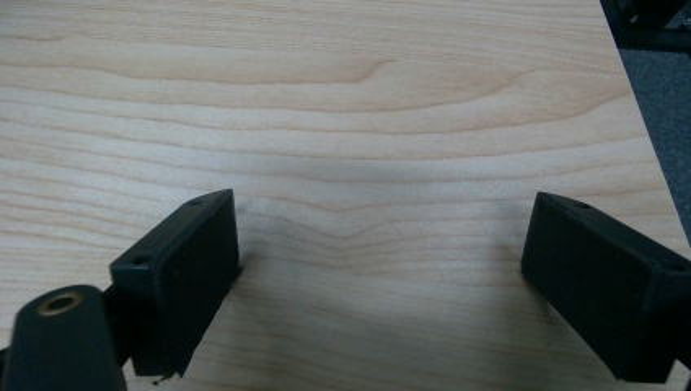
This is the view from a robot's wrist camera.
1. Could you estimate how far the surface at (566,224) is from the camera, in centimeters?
7.5 cm
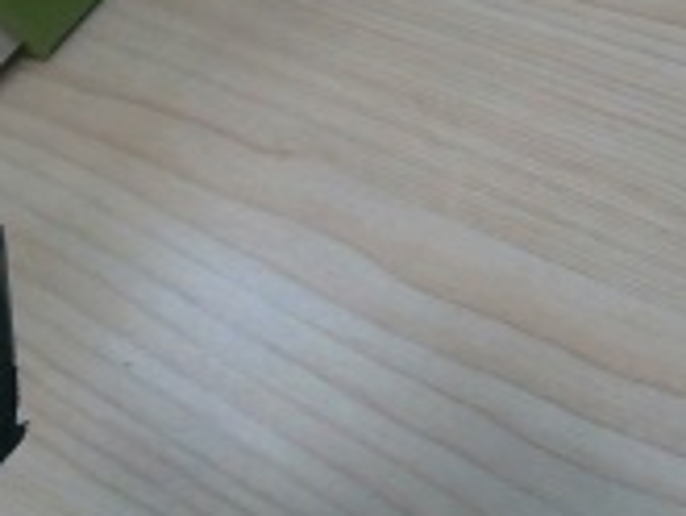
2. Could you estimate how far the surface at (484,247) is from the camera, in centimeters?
19.4 cm
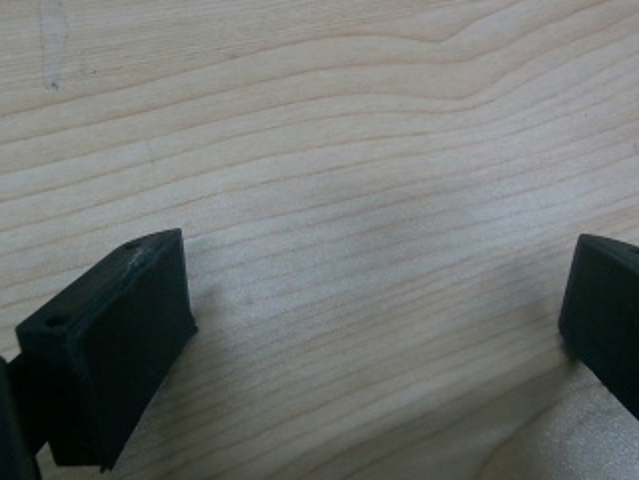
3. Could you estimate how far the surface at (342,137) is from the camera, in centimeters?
12.3 cm
